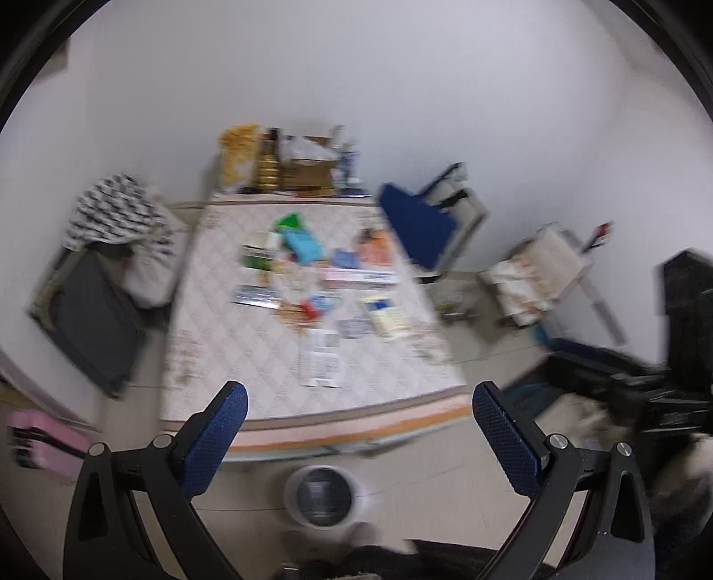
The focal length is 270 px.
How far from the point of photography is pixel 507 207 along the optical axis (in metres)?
1.62

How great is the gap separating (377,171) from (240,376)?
117.1cm

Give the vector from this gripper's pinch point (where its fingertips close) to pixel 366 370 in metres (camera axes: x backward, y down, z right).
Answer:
(-0.477, 0.114, 0.013)

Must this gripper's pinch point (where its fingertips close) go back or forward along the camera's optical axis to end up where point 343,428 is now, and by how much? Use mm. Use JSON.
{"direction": "forward", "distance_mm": 378}

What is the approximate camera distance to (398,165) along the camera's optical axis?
127.2 centimetres

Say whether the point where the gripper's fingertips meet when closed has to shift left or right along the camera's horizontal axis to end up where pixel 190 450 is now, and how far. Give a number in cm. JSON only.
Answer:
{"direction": "left", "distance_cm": 5.4}

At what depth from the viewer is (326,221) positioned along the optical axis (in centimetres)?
92.2

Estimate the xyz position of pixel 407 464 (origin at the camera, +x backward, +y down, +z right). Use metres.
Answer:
(-1.137, 0.761, 0.227)

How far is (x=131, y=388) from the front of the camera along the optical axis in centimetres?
96.5

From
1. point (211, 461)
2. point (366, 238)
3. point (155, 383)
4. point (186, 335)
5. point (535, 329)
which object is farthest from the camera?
point (535, 329)

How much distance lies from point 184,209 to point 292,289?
0.94m

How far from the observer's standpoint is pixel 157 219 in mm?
923

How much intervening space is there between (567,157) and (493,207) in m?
0.72

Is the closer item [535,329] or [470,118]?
[470,118]

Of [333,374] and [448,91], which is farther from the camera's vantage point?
[448,91]

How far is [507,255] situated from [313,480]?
2.14m

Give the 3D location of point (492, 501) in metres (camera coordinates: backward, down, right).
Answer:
(-1.062, 1.053, 0.707)

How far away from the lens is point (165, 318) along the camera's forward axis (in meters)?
1.27

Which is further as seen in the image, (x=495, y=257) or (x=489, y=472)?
(x=495, y=257)

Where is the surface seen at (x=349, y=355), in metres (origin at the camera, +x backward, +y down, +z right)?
(-0.620, 0.117, -0.024)

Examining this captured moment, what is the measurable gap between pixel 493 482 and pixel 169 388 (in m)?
1.53

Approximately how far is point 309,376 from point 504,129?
5.039 ft

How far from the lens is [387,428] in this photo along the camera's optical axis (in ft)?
1.74

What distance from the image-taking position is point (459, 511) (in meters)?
1.01

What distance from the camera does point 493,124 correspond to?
3.624ft

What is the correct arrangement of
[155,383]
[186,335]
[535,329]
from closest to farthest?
1. [186,335]
2. [155,383]
3. [535,329]

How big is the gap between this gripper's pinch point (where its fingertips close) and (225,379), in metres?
0.48
